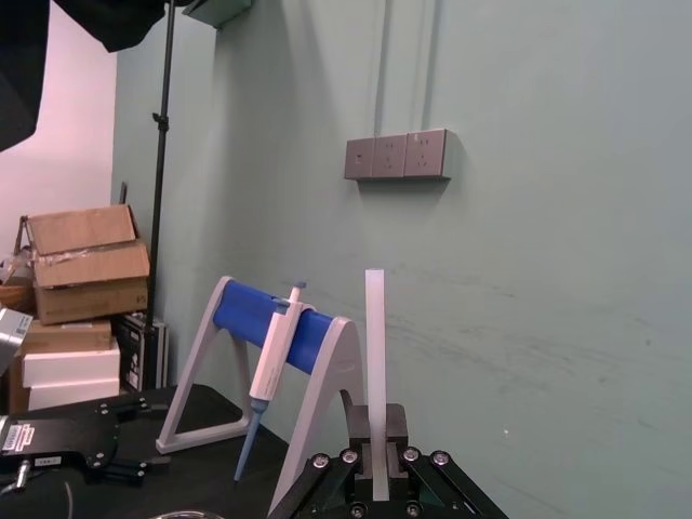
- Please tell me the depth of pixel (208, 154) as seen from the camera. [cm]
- Depth: 151.5 centimetres.
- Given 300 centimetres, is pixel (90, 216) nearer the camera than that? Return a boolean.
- True
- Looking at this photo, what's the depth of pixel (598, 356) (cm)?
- Close to 62.2 centimetres.
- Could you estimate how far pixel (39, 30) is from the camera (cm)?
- Roughly 109.7 centimetres.
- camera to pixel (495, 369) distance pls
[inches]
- 29.0 inches, roughly.
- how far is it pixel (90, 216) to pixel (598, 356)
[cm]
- Somewhere around 180.7 centimetres.
